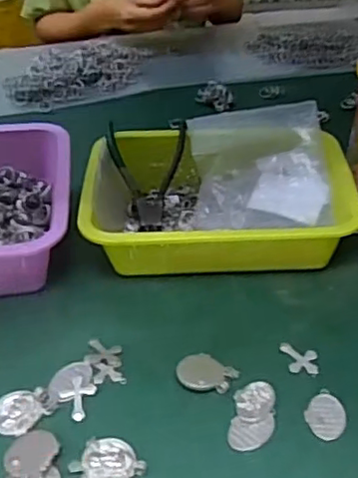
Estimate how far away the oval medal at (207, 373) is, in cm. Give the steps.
Edge pixels: (175, 373), (239, 373)
Real size ≈ 5.3 cm
Size in the image = 239 − 175 = 64 px
Focal length ≈ 630 px
Depth = focal length × real size ÷ size in the image = 630 × 5.3 ÷ 64 = 52.2 cm
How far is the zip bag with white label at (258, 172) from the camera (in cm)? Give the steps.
Edge pixels: (192, 154), (323, 154)
Real size ≈ 14.0 cm
Size in the image = 323 − 192 = 131 px
Depth = focal length × real size ÷ size in the image = 630 × 14.0 ÷ 131 = 67.3 cm
